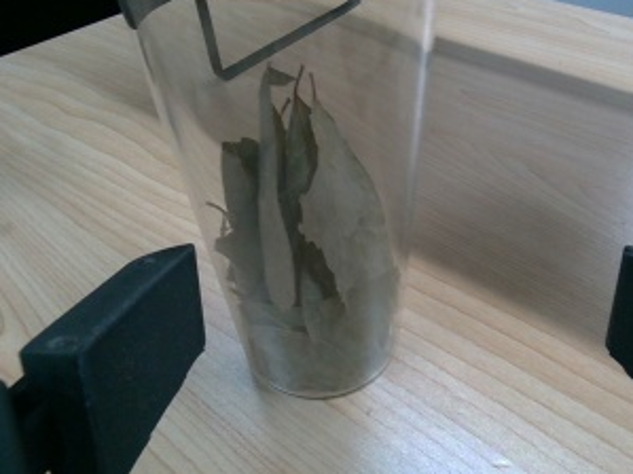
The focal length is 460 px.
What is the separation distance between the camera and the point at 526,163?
25.5 centimetres

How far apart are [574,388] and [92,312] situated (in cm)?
16.5

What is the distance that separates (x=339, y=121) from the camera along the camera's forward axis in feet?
0.331

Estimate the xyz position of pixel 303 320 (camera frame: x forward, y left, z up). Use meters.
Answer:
(0.144, 0.004, -0.026)

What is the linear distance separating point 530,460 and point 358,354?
68 millimetres

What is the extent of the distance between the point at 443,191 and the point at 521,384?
112 mm

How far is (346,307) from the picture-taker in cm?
14.3

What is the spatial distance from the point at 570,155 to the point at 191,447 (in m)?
0.246

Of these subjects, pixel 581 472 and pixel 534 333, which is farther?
pixel 534 333

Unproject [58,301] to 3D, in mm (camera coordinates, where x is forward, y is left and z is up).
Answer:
(212, 112, -28)

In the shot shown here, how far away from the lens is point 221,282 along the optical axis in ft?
0.493

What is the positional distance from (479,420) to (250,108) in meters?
0.131

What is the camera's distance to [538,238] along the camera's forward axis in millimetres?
216

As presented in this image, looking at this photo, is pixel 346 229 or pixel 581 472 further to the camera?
pixel 581 472

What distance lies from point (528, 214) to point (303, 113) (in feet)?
0.559

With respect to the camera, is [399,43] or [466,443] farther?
[466,443]

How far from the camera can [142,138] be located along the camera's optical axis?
29.7 cm

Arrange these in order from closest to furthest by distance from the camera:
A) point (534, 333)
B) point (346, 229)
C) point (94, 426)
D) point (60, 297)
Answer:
point (94, 426) < point (346, 229) < point (534, 333) < point (60, 297)

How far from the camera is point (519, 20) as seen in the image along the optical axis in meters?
0.397

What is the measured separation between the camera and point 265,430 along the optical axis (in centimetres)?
16.3

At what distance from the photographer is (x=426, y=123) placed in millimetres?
290

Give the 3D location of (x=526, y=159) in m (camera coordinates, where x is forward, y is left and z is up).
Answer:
(0.257, -0.122, 0.045)

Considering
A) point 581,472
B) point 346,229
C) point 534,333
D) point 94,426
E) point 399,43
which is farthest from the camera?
point 534,333
